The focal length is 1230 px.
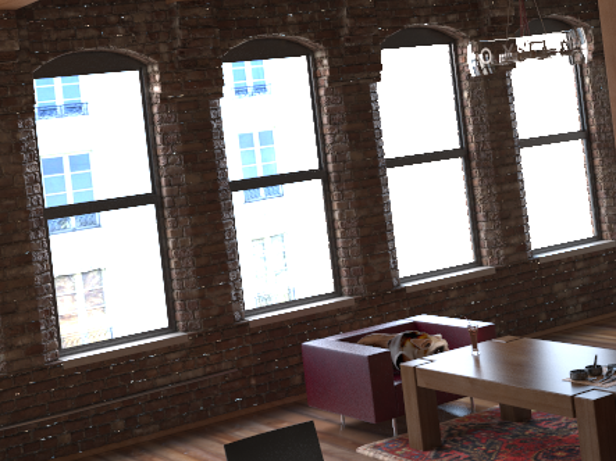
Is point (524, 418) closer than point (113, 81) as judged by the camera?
Yes

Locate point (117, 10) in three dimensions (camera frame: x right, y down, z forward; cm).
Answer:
(-138, -160, 889)

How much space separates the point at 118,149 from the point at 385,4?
2.56 meters

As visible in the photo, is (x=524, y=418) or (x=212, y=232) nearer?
(x=524, y=418)

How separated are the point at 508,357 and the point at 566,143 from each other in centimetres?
420

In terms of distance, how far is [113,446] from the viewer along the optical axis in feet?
29.5

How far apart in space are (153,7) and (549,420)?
4055mm

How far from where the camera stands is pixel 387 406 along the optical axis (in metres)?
8.16

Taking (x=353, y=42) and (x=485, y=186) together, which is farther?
(x=485, y=186)

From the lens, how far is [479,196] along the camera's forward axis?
10.8 m

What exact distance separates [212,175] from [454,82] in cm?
259

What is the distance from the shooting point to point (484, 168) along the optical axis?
35.2 feet

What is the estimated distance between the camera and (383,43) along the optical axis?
33.8 ft

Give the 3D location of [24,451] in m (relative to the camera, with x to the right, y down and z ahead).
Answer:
(-1.91, 1.48, 8.70)

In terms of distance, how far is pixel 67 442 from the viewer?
8.85 m

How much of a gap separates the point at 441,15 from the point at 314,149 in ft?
5.34

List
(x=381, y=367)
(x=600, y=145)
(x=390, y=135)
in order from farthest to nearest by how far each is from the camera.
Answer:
(x=600, y=145) → (x=390, y=135) → (x=381, y=367)

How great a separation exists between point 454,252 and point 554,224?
1.18 metres

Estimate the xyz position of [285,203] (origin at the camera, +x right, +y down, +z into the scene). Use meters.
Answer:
(-0.18, -0.22, 9.88)

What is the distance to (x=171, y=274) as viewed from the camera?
30.7 ft

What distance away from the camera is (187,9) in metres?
8.97

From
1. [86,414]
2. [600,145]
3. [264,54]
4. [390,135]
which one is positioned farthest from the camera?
[600,145]

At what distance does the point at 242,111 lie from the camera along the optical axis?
31.8ft
